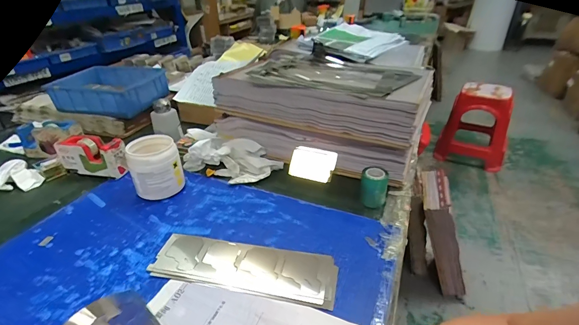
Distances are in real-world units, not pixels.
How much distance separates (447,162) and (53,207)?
2005 millimetres

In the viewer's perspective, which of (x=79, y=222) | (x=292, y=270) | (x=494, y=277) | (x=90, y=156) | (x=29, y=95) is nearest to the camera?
(x=292, y=270)

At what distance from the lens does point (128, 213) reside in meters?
0.596

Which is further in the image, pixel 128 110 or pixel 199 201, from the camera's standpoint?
pixel 128 110

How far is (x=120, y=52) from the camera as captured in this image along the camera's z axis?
82.59 inches

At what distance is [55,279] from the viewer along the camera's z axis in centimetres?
46.6

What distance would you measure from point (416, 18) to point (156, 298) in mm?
2015

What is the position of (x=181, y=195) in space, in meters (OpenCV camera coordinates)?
(-0.221, 0.067, 0.640)

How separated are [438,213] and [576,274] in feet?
2.731

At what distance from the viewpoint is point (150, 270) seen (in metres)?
0.475

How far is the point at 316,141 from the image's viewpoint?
679 mm

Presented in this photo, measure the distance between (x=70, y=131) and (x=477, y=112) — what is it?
2256 millimetres

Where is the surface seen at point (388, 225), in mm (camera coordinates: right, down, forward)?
(178, 112, 561)

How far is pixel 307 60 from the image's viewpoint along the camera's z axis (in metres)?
0.814

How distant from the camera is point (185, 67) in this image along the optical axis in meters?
1.095

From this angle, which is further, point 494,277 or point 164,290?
point 494,277

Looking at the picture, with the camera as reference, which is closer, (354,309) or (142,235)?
(354,309)

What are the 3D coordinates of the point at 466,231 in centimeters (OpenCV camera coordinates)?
(88.3, 34.6, 156.5)

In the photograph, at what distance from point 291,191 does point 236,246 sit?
182 mm

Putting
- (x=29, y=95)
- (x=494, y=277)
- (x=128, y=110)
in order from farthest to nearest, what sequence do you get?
(x=29, y=95) → (x=494, y=277) → (x=128, y=110)

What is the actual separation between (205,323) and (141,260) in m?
0.165

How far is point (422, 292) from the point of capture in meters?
1.295

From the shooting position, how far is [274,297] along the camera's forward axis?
0.435 m
